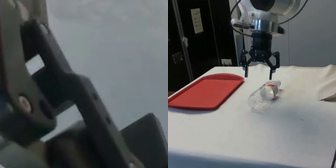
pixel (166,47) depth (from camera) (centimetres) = 38.7
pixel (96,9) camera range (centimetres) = 37.8
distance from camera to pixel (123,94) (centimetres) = 42.5
